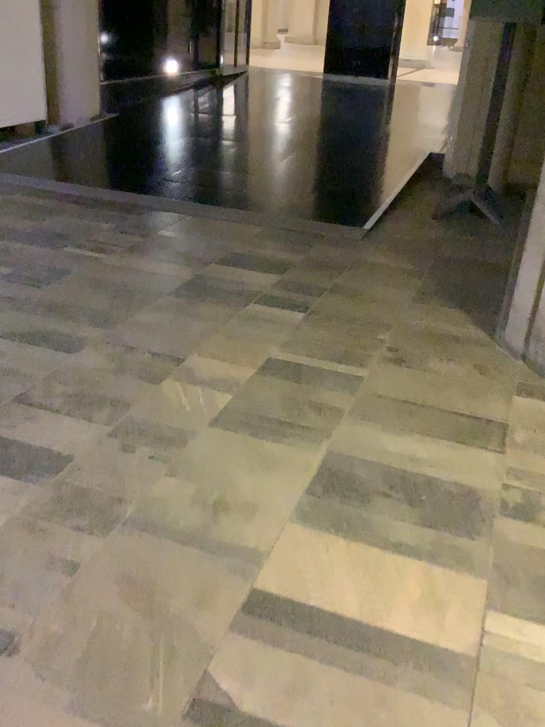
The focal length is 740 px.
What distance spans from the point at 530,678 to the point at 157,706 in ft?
2.92

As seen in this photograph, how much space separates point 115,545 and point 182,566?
8.3 inches

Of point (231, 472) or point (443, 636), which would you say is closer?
point (443, 636)

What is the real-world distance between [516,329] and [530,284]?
22cm

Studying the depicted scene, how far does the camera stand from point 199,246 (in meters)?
4.82

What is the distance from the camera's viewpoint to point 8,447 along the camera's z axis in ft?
8.31

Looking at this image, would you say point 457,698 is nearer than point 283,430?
Yes

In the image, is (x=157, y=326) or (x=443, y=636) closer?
(x=443, y=636)

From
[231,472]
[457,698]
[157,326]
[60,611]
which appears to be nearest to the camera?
[457,698]

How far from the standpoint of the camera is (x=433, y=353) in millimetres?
3512

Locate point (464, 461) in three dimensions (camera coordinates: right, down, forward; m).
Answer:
(0.69, 0.35, 2.66)

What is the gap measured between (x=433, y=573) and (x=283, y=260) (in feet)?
9.28

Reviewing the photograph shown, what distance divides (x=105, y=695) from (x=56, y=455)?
103 cm

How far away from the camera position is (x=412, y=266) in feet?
15.1

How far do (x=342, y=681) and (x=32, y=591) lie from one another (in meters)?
0.83

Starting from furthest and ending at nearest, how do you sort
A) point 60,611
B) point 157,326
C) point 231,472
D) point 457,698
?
1. point 157,326
2. point 231,472
3. point 60,611
4. point 457,698

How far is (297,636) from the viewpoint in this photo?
73.5 inches

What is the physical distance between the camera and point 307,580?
2048 mm

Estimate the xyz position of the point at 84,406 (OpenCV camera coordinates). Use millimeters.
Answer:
(-720, 164, 2829)

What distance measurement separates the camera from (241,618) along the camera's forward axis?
1906 mm

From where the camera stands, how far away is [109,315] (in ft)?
11.9

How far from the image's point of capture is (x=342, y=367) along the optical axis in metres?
3.30

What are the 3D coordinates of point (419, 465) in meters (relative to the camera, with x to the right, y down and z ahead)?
(0.52, 0.36, 2.63)
